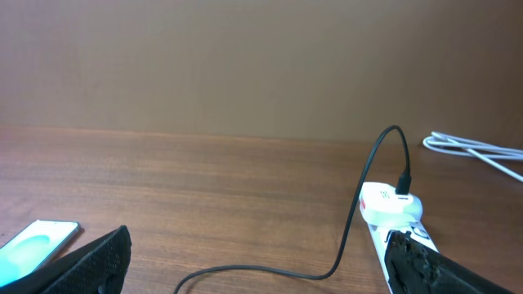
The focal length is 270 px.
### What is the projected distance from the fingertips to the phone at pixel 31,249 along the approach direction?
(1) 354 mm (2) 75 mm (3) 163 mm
(3)

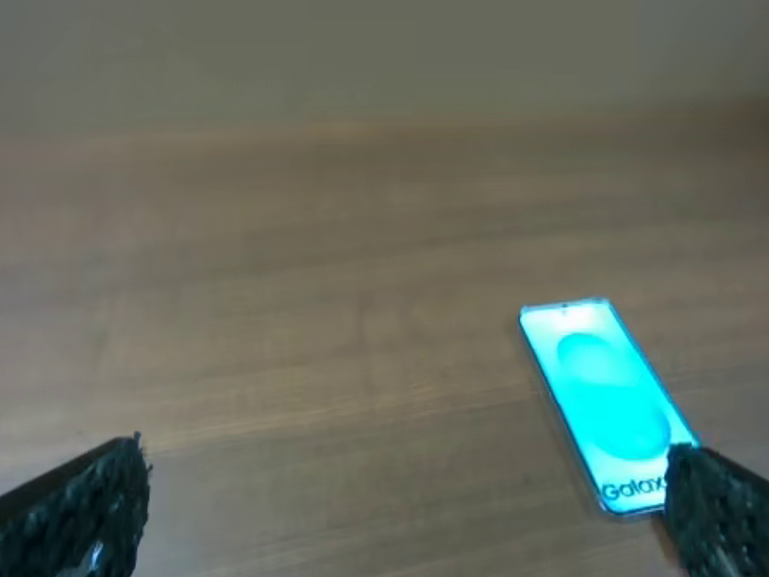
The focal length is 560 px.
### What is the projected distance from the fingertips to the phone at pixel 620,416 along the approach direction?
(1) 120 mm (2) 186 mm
(2)

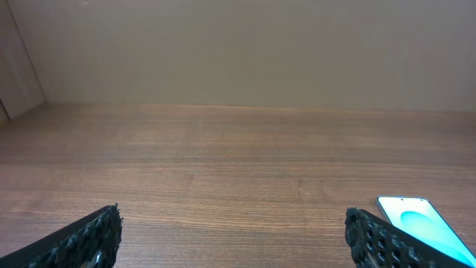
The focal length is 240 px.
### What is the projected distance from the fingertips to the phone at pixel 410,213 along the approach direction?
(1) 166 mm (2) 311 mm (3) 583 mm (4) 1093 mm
(1)

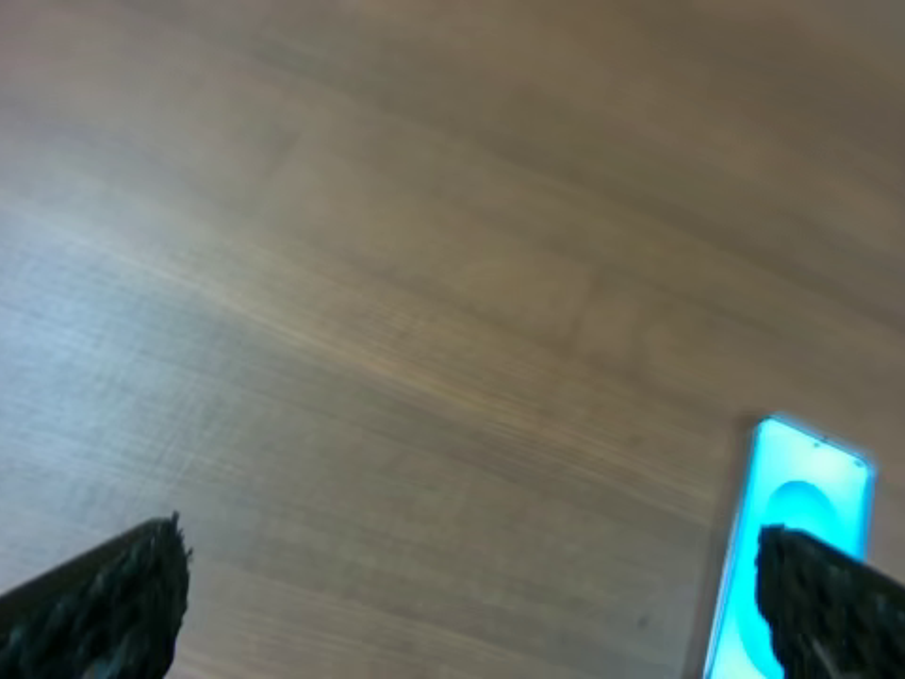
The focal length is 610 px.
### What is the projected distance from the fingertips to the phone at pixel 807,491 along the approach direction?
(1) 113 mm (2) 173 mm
(2)

